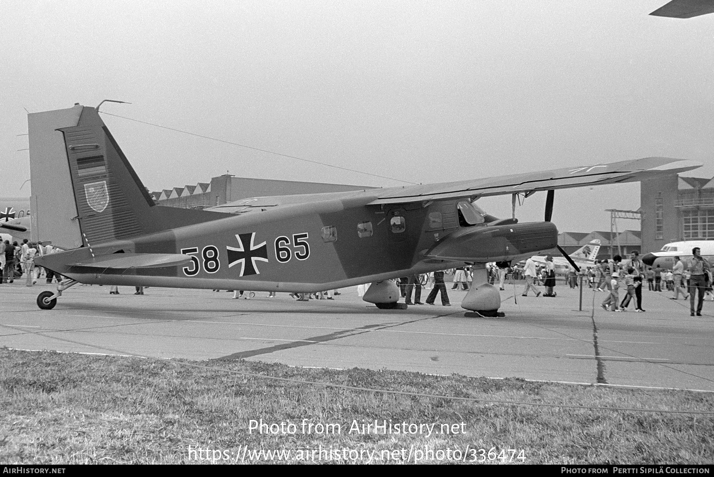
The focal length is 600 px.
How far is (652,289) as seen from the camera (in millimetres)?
43469

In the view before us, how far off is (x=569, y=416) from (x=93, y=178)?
38.9 feet

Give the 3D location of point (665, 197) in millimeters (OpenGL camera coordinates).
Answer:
(20963, 2817, -41000)

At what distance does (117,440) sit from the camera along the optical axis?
4.23m

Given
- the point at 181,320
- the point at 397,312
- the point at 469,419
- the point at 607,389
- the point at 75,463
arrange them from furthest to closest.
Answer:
1. the point at 397,312
2. the point at 181,320
3. the point at 607,389
4. the point at 469,419
5. the point at 75,463

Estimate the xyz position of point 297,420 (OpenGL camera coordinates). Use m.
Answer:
(-0.48, -1.47, -4.87)

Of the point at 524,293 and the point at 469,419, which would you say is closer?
the point at 469,419

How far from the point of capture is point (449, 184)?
16250 millimetres

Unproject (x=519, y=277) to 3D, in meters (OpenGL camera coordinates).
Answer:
(15.69, -3.82, -58.34)

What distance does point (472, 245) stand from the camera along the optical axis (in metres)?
15.7

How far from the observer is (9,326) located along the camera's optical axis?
11.2 meters

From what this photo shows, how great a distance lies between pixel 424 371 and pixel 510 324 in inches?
279

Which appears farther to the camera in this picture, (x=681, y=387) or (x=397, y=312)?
(x=397, y=312)

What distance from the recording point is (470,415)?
5.08 meters

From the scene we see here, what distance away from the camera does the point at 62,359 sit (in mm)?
7477

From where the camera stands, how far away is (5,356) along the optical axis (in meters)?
7.56

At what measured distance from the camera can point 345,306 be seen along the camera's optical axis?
19141 millimetres

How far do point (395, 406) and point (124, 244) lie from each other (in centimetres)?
1003

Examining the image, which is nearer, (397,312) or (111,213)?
(111,213)

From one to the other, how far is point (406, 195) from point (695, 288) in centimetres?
1076

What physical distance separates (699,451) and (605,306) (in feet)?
60.2

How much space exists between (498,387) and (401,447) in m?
2.36

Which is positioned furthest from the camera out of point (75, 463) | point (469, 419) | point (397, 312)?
point (397, 312)
